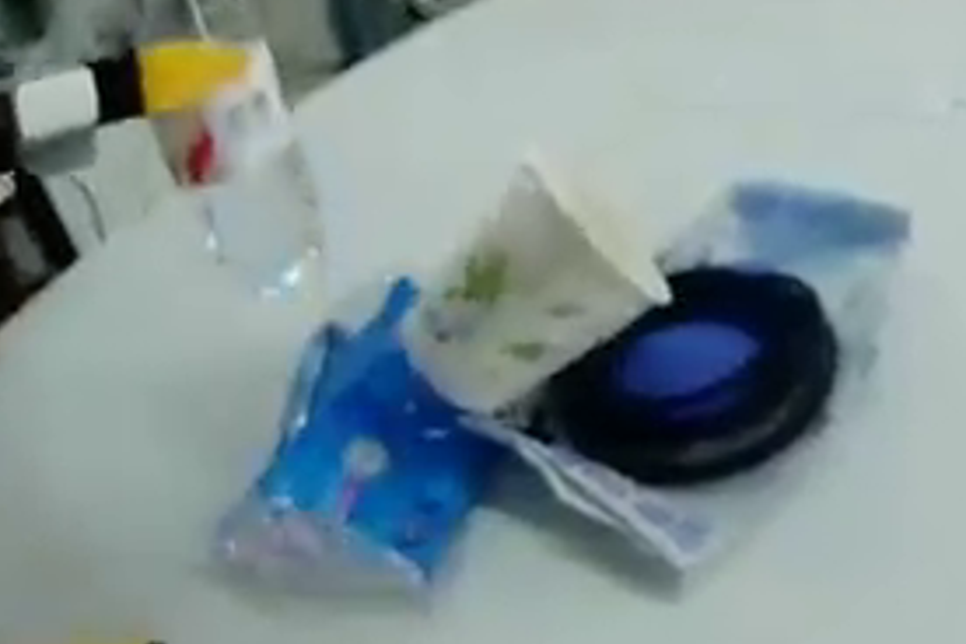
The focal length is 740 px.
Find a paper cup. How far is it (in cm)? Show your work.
Pixel: (554, 274)
Edges: (466, 249), (580, 352)
Size in the image = √((580 - 466)² + (352 - 249)²) = 154 px
Actual size ≈ 5.2 cm
Distance = focal length · actual size / size in the image = 740 · 5.2 / 154 = 25.0 cm
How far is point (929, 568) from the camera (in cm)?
21.2
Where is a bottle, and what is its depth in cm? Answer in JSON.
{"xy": [250, 169], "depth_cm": 28.7}
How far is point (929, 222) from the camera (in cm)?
36.6
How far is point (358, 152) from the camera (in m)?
0.614
